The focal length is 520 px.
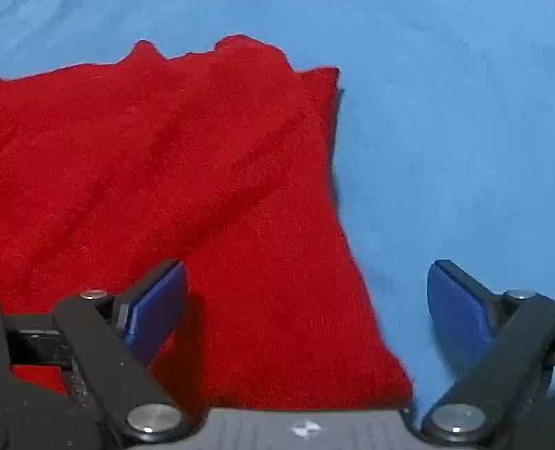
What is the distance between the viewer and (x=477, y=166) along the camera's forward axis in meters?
0.206

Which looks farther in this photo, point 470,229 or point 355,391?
point 470,229

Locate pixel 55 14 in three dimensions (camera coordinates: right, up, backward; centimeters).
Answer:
(-26.2, 23.7, -52.5)

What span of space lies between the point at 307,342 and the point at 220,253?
4.5cm

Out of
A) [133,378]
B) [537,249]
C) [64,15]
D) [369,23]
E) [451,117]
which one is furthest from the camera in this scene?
[64,15]

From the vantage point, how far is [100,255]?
171mm

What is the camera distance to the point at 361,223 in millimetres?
191

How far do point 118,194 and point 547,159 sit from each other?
0.179 m

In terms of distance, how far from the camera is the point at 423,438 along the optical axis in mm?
59

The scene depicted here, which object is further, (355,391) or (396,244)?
(396,244)

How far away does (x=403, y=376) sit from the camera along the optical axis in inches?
4.88

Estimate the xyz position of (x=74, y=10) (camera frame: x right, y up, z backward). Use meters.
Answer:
(-0.238, 0.241, -0.526)

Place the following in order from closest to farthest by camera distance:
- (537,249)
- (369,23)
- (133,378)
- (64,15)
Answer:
(133,378) → (537,249) → (369,23) → (64,15)

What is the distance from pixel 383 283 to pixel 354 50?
0.647 feet

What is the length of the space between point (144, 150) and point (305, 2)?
0.866 ft

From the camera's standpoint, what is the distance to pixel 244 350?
0.138 m

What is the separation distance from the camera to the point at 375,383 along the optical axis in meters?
0.123

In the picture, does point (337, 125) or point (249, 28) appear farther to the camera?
point (249, 28)

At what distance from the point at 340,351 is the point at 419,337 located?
0.024m

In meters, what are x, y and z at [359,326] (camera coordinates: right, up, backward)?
(0.022, -0.028, -0.135)

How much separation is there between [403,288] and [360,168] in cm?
7.6

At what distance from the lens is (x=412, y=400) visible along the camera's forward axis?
0.400 feet

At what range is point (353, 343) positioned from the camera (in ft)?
0.432
